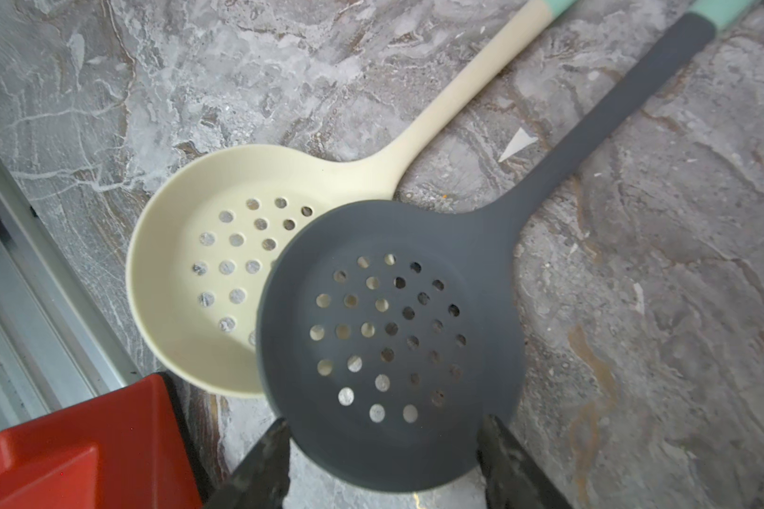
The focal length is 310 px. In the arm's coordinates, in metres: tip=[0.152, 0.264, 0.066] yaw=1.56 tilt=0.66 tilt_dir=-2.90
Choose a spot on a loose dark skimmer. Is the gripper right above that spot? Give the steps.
Loose dark skimmer: at (391, 339)
Going straight down, the gripper lands at: (400, 416)
Offset right in the picture: about -0.005 m
Offset up in the picture: about 0.025 m
Picture right, in the arm's axes = (cos(yaw), sin(yaw)) = (cos(1.56), sin(1.56)) = (0.011, 1.000)
Picture up, in the arm's axes = (-sin(yaw), cos(yaw)) = (-1.000, 0.011)
Move = offset right * picture right + offset up * picture up = -0.005 * (0.011, 1.000) + 0.025 * (-1.000, 0.011) = (-0.025, -0.005) m
Goal = tip + move = (0.152, 0.264) + (-0.025, -0.005) = (0.127, 0.259) m
Length of the move = sqrt((-0.025)^2 + (-0.005)^2) = 0.025 m
Lined up (within 0.02 m)? 0.025 >= 0.02, so no
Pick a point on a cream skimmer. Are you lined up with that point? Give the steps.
Cream skimmer: at (200, 270)
Going straight down, the gripper lands at: (400, 416)
Offset right in the picture: about -0.088 m
Offset up in the picture: about 0.051 m
Picture right, in the arm's axes = (cos(yaw), sin(yaw)) = (cos(1.56), sin(1.56)) = (0.011, 1.000)
Picture up, in the arm's axes = (-sin(yaw), cos(yaw)) = (-1.000, 0.011)
Move = offset right * picture right + offset up * picture up = -0.088 * (0.011, 1.000) + 0.051 * (-1.000, 0.011) = (-0.052, -0.087) m
Goal = tip + move = (0.152, 0.264) + (-0.052, -0.087) = (0.100, 0.177) m
Length of the move = sqrt((-0.052)^2 + (-0.087)^2) = 0.101 m
Lined up (within 0.02 m)? 0.101 >= 0.02, so no
